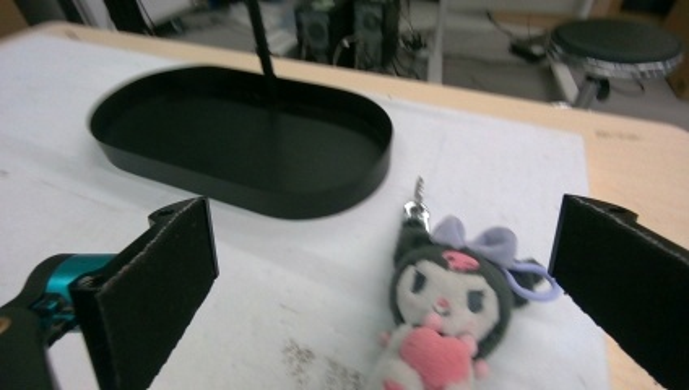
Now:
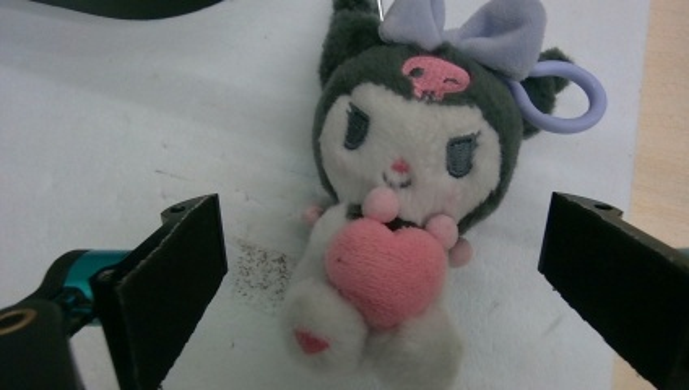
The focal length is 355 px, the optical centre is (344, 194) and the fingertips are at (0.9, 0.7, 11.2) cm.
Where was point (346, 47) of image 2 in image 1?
[411, 245]
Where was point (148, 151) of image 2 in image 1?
[277, 293]
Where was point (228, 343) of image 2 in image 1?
out of view
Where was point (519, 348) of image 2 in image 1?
out of view
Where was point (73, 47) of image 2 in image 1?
[246, 230]
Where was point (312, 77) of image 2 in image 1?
[387, 261]
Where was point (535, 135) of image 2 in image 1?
[523, 306]
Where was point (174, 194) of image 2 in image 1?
[289, 321]
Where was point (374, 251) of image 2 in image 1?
[430, 339]
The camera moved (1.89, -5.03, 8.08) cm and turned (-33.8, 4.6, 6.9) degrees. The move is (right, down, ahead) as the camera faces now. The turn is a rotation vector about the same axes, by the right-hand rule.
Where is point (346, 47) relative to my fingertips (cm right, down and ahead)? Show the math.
Match in image 1: (411, 245)
Lens distortion: small
With the camera's turn undone = (411, 245) rotated by (33.8, -4.6, -6.9) degrees = (379, 17)
Parallax in x = 379 - 346 = 33 px
Pixels from centre = 379 - 344 = 35 px
Depth = (focal length * move right - pixels from centre * move ahead) / parallax = (355 * 1.89 - 35 * 8.08) / 33 = (670.95 - 282.8) / 33 = 388.15 / 33 = 11.8 cm
Right of the camera = (x - centre x) * depth / focal length = (346 - 344) * 11.8 / 355 = 0.1 cm
Down from the camera = (y - centre y) * depth / focal length = (47 - 194) * 11.8 / 355 = -4.9 cm
Offset = (right, down, depth) - fingertips = (0.1, -4.9, 11.8) - (0.9, 0.7, 11.2) = (-0.8, -5.6, 0.6) cm
Would the fingertips close on that exact spot? no
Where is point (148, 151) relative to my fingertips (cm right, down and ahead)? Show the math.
Match in image 1: (277, 293)
Lens distortion: small
With the camera's turn undone = (277, 293) rotated by (33.8, -4.6, -6.9) degrees = (245, 87)
Parallax in x = 245 - 148 = 97 px
Pixels from centre = 245 - 344 = -99 px
Depth = (focal length * move right - pixels from centre * move ahead) / parallax = (355 * 1.89 - (-99) * 8.08) / 97 = (670.95 - (-799.92)) / 97 = 1470.87 / 97 = 15.2 cm
Right of the camera = (x - centre x) * depth / focal length = (148 - 344) * 15.2 / 355 = -8.4 cm
Down from the camera = (y - centre y) * depth / focal length = (151 - 194) * 15.2 / 355 = -1.8 cm
Offset = (right, down, depth) - fingertips = (-8.4, -1.8, 15.2) - (0.9, 0.7, 11.2) = (-9.3, -2.5, 4.0) cm
Would the fingertips close on that exact spot? no
